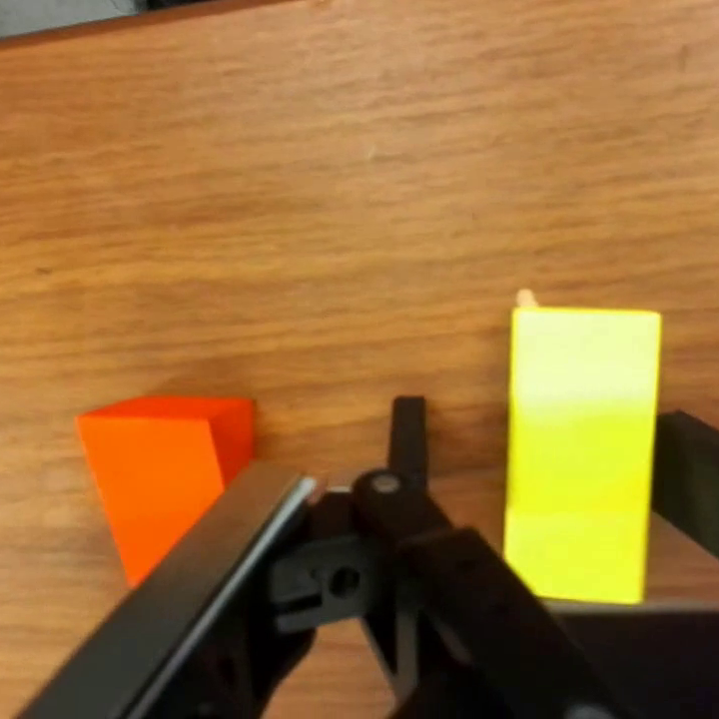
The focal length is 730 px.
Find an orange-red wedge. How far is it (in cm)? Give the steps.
Pixel: (155, 459)
Endpoints: (100, 503), (253, 453)
Size in the image = √((253 - 100)² + (503 - 453)²) = 161 px
Physical size ≈ 3.5 cm
Depth = focal length · physical size / size in the image = 730 · 3.5 / 161 = 15.9 cm
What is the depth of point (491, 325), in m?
0.163
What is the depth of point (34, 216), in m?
0.178
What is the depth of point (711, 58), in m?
0.150
